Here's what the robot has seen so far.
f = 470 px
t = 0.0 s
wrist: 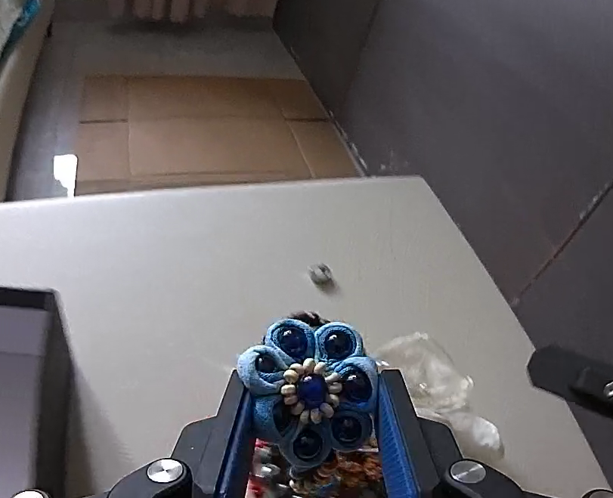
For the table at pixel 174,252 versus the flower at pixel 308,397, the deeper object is the table.
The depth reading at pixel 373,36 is forty-one inches.
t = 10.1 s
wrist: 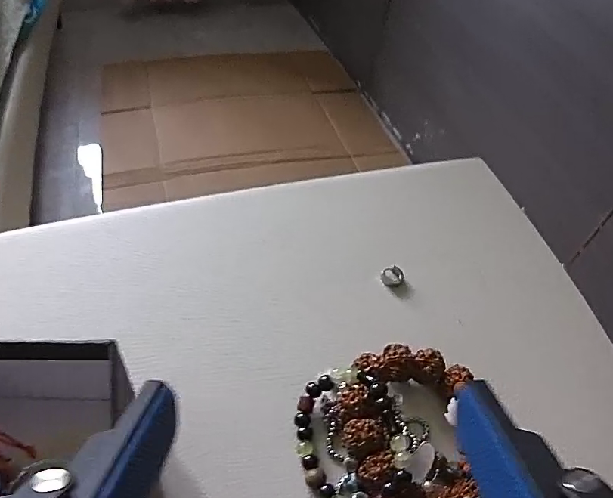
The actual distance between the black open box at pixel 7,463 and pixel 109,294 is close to four inches.
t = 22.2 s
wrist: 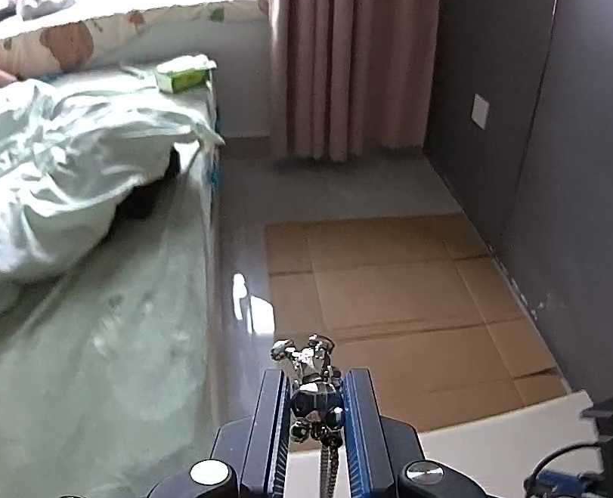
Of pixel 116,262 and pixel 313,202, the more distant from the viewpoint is pixel 313,202.
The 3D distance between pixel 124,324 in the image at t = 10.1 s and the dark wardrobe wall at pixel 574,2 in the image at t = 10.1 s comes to twenty-eight inches.
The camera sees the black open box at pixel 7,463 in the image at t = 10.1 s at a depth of six inches.
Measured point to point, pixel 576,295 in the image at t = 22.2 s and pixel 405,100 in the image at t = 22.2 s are thirty-nine inches apart.
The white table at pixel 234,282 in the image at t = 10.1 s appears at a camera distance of ten inches.
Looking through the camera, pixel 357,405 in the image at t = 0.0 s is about four inches away.
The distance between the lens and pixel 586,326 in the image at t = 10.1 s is ten inches.
